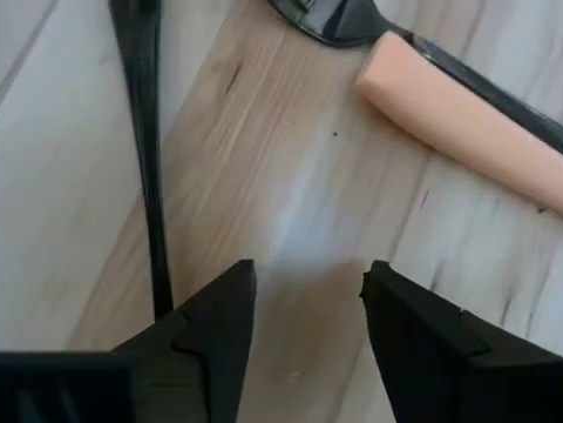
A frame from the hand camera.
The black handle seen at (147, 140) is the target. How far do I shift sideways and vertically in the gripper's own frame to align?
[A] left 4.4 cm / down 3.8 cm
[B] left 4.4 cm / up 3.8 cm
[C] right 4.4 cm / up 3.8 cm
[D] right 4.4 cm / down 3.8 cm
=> [B]
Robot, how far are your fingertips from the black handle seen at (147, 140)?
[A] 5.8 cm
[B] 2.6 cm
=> [A]
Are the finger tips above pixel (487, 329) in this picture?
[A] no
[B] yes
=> [B]
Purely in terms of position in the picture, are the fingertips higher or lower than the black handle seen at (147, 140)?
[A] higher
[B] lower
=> [B]
